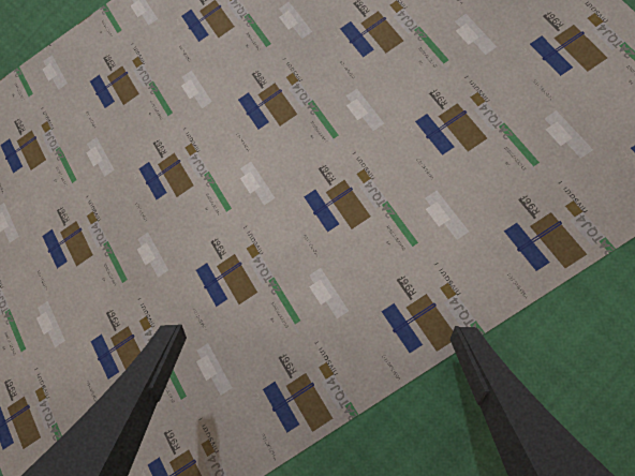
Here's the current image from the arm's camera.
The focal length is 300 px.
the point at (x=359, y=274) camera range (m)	0.112
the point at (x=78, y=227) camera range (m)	0.128
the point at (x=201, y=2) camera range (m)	0.135
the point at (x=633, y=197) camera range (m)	0.105
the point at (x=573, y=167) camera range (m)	0.108
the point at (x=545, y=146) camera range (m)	0.110
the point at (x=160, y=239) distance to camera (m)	0.123
